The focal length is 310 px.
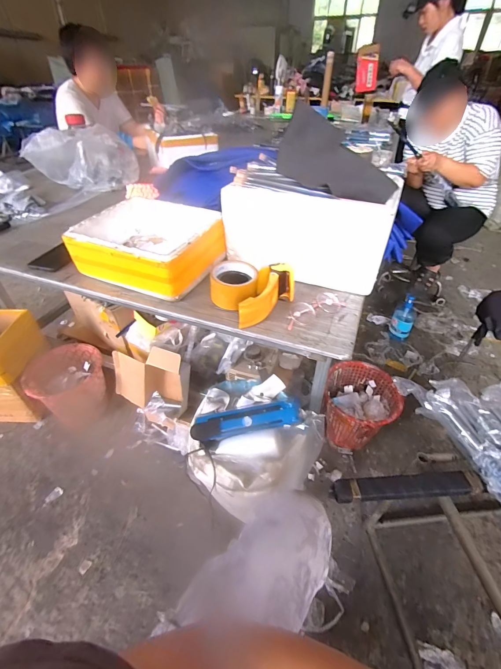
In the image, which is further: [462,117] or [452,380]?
[462,117]

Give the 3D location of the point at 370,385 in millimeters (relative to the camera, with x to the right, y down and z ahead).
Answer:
(477, 202, 1243)

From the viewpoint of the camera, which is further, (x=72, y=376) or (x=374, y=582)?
(x=72, y=376)

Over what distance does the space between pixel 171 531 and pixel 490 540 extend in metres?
1.020

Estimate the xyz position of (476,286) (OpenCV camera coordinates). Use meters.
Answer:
(1.457, -0.308, 2.017)

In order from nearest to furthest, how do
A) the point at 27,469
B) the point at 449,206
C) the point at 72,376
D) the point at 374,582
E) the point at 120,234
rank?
the point at 120,234
the point at 374,582
the point at 27,469
the point at 72,376
the point at 449,206

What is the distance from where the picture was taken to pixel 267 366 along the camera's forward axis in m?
1.226

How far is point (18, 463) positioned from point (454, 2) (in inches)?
116.60

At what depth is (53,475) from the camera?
3.831 feet

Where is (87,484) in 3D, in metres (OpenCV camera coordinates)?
(-0.599, 0.549, 1.146)

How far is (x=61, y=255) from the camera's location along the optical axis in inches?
30.83

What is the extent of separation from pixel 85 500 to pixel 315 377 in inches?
36.15

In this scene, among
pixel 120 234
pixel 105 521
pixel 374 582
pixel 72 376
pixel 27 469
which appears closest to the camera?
pixel 120 234

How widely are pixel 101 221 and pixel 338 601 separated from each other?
46.51 inches

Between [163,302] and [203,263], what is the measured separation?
0.132 meters

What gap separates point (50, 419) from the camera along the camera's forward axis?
134.1 centimetres

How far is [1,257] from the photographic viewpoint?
814 mm

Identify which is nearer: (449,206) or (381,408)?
(381,408)

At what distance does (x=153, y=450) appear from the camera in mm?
1243

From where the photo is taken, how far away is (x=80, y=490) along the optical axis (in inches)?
44.47

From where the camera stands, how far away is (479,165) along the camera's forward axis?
137.6cm

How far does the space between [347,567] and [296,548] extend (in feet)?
2.040

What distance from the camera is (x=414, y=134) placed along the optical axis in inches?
57.84
